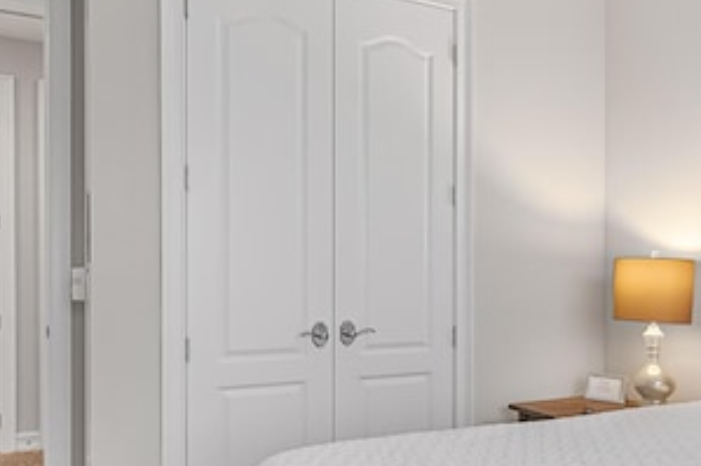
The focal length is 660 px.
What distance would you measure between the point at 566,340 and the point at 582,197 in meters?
0.73

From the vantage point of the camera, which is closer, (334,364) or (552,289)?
(334,364)

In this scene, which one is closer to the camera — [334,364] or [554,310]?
[334,364]

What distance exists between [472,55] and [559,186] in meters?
0.79

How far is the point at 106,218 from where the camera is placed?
2.32 meters

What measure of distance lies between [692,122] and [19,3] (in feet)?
11.3

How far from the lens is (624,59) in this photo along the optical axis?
3.42 meters

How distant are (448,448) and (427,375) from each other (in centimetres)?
131

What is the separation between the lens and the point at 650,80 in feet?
10.7

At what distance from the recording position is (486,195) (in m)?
3.18

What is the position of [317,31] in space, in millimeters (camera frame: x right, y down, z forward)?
(-141, -817, 2790)

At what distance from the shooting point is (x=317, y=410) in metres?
2.67

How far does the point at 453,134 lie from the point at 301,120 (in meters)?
0.77

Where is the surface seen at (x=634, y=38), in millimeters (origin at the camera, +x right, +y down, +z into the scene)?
(1382, -935, 3381)

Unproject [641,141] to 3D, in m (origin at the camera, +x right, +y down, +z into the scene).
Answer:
(1.39, -0.42, 3.28)

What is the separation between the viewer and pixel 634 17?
339 cm

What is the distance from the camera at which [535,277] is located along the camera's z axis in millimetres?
3273

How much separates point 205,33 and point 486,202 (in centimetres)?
148

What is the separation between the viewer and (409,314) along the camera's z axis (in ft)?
9.59

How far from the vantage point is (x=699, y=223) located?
2.97 metres
